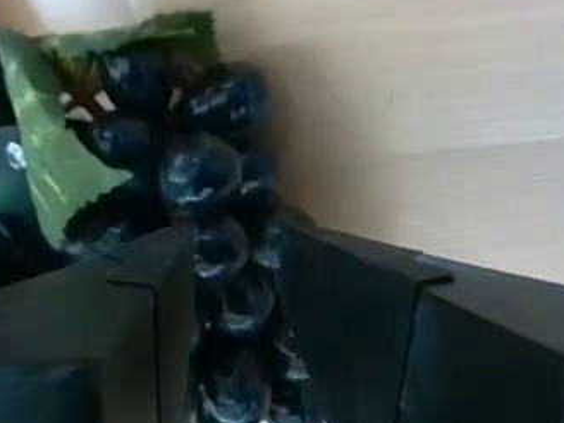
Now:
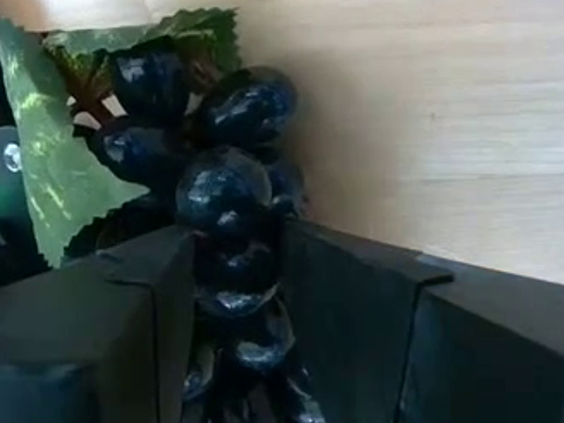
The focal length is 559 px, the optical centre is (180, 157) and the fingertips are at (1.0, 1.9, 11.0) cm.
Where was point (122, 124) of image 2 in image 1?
[111, 118]
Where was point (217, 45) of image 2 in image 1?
[196, 42]
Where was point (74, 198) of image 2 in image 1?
[69, 184]
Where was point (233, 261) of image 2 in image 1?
[207, 235]
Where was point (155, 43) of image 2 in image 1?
[138, 44]
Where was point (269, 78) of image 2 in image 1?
[243, 71]
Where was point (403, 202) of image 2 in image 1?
[369, 177]
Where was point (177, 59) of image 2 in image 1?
[159, 57]
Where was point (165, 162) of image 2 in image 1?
[148, 148]
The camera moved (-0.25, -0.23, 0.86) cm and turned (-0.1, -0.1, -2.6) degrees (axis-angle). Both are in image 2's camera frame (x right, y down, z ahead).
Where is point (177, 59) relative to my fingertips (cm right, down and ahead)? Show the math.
Match in image 1: (159, 57)
Lens distortion: small, but there's too little parallax to triangulate reliably
Estimated depth: about 11.6 cm
Right of the camera = (x - centre x) * depth / focal length = (177 - 180) * 11.6 / 559 = -0.1 cm
Down from the camera = (y - centre y) * depth / focal length = (59 - 157) * 11.6 / 559 = -2.0 cm
From the fingertips = (right, down, depth) - fingertips = (-0.1, -2.0, 11.6) - (1.0, 1.9, 11.0) = (-1.1, -3.9, 0.6) cm
Would the fingertips close on that exact spot? no
